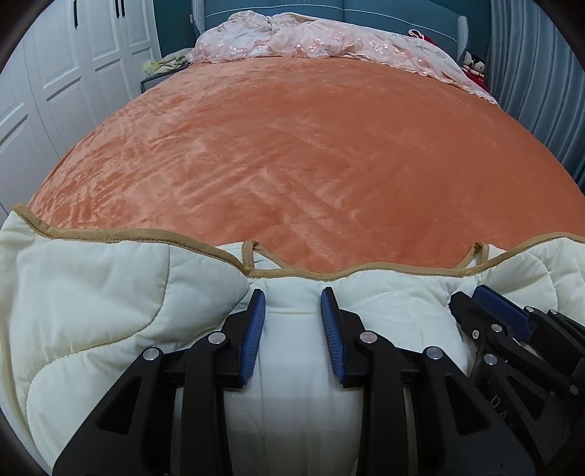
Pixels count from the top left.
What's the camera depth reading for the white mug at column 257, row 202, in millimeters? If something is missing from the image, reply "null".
null
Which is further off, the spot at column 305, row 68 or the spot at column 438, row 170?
the spot at column 305, row 68
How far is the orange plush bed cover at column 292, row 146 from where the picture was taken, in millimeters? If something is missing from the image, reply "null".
225 mm
